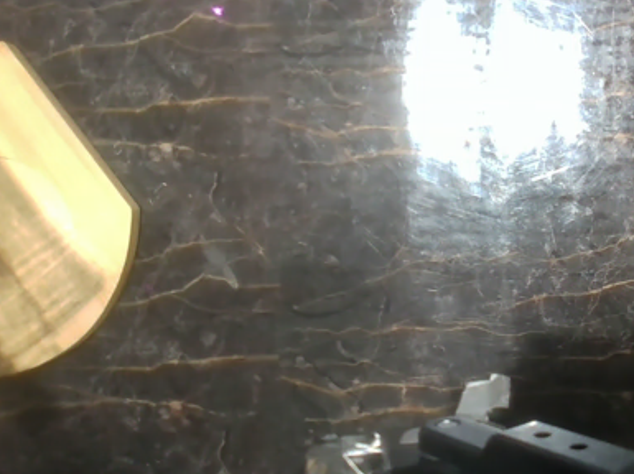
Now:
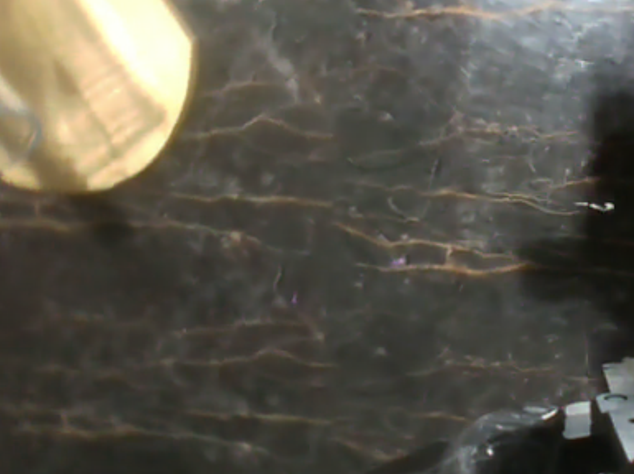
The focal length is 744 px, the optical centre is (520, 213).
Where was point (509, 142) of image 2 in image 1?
[454, 269]
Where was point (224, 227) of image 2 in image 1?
[163, 398]
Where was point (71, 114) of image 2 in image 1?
[1, 295]
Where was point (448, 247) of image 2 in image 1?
[403, 386]
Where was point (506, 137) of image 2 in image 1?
[451, 265]
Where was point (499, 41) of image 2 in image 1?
[436, 175]
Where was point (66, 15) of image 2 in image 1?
[3, 195]
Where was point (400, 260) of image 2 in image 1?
[353, 408]
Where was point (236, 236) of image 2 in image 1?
[176, 405]
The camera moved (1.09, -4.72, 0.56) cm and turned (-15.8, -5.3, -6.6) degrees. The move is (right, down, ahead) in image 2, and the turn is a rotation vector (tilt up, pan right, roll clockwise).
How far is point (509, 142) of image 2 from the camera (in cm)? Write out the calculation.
In image 1: (454, 269)
Lens distortion: small
Without the rotation = (454, 269) rotated by (15.8, 5.3, 6.6) degrees = (529, 58)
Disparity in y = 58 - 142 = -84 px
Pixels from centre = 58 - 213 = -155 px
Depth = (focal length * move down - pixels from centre * move ahead) / disparity = (744 * (-4.72) - (-155) * 0.56) / (-84) = (-3511.68 - (-86.8)) / (-84) = -3424.88 / (-84) = 40.8 cm
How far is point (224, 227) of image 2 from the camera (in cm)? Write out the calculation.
In image 1: (163, 398)
Lens distortion: small
Without the rotation = (163, 398) rotated by (15.8, 5.3, 6.6) degrees = (245, 151)
Disparity in y = 151 - 227 = -76 px
Pixels from centre = 151 - 213 = -62 px
Depth = (focal length * move down - pixels from centre * move ahead) / disparity = (744 * (-4.72) - (-62) * 0.56) / (-76) = (-3511.68 - (-34.72)) / (-76) = -3476.96 / (-76) = 45.7 cm
